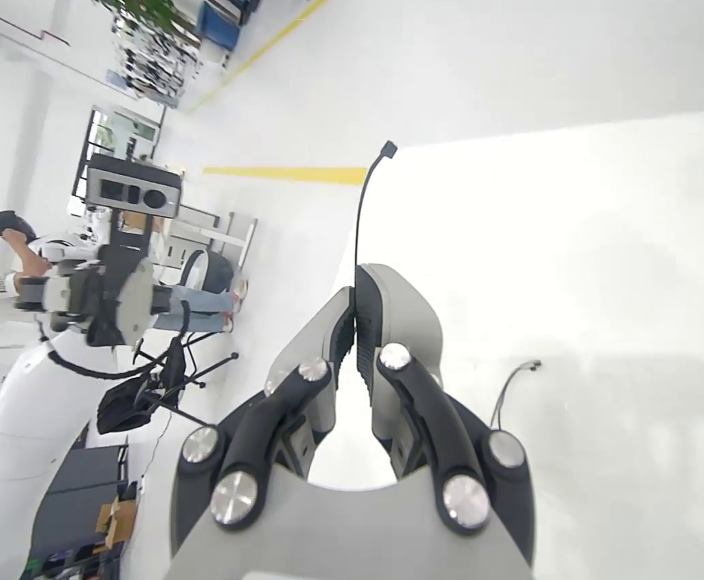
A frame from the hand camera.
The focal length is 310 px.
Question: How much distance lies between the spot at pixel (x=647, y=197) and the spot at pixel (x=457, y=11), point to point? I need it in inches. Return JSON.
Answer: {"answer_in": 68}

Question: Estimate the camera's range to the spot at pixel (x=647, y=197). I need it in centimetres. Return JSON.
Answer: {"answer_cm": 23}

